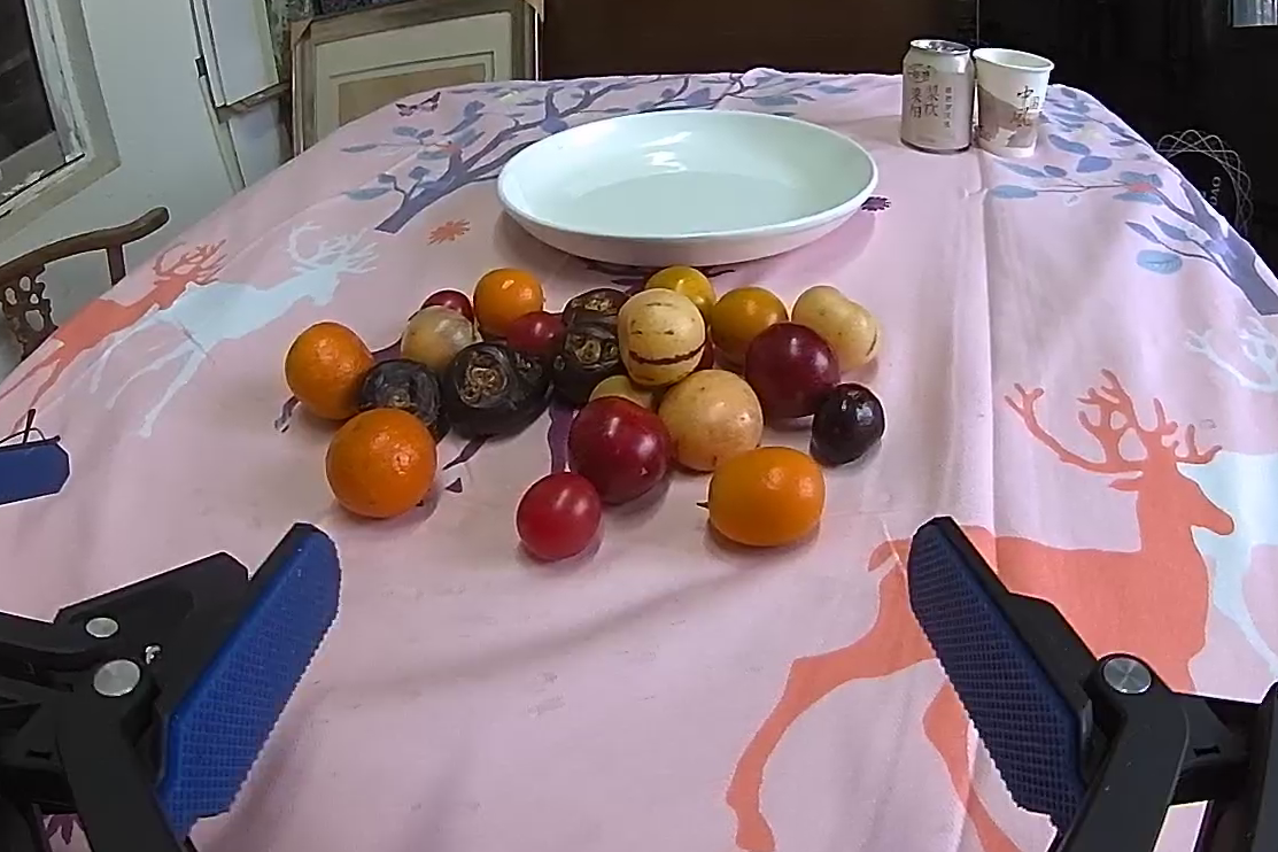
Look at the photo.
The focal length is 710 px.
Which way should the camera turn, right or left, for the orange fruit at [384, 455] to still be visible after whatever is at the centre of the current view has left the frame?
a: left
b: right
a
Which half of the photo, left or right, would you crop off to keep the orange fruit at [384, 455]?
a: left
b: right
b
